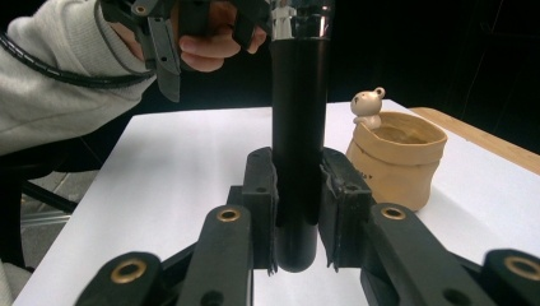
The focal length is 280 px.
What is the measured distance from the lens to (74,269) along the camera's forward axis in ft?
0.661

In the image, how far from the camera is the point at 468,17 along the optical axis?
1.094m

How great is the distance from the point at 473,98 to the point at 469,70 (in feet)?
0.433

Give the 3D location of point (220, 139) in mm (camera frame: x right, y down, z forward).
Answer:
(-69, -19, 395)

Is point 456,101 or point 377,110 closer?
point 377,110

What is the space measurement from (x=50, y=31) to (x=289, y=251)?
11.01 inches

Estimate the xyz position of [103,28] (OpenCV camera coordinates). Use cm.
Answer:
(-14.5, -10.9, 24.0)

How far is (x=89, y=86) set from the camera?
0.263m

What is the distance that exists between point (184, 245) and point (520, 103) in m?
1.445

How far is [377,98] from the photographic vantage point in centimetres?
24.3

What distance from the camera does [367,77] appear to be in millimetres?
1124

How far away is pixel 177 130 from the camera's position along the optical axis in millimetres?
419

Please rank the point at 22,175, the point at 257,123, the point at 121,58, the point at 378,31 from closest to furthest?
the point at 121,58 < the point at 22,175 < the point at 257,123 < the point at 378,31

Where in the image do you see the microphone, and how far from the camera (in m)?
(299, 158), 0.087 m

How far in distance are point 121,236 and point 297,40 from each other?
22.6 centimetres

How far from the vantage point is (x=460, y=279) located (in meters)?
0.048

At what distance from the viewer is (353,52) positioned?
1.050 meters

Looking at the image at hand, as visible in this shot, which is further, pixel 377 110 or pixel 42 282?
pixel 377 110
